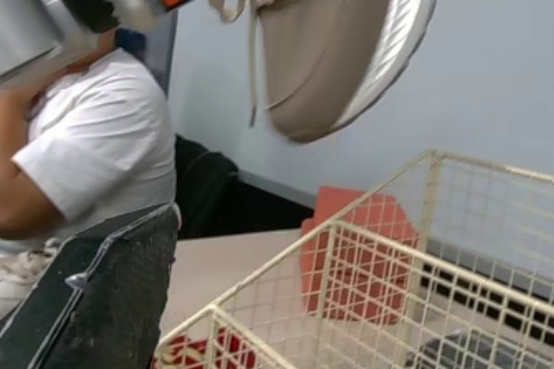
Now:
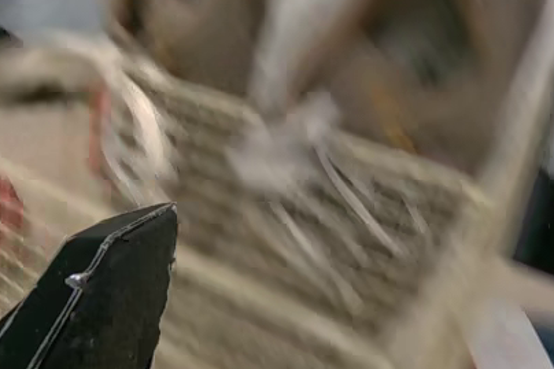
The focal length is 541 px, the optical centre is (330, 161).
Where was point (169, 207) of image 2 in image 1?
on the gripper
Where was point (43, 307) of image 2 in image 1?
on the gripper
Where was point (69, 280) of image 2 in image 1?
on the gripper
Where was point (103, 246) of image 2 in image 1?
on the gripper
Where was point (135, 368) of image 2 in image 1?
on the gripper
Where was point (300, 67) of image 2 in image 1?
out of view
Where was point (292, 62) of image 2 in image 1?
out of view
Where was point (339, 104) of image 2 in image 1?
out of view
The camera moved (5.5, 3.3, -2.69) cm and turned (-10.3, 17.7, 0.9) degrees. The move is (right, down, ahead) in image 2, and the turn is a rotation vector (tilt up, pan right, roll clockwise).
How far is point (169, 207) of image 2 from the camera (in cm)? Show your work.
Same point in image 1: it moves with the camera, so can't triangulate
Depth ~ 10.0 cm
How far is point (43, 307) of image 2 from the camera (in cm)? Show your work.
Same point in image 1: it moves with the camera, so can't triangulate
Depth ~ 6.4 cm
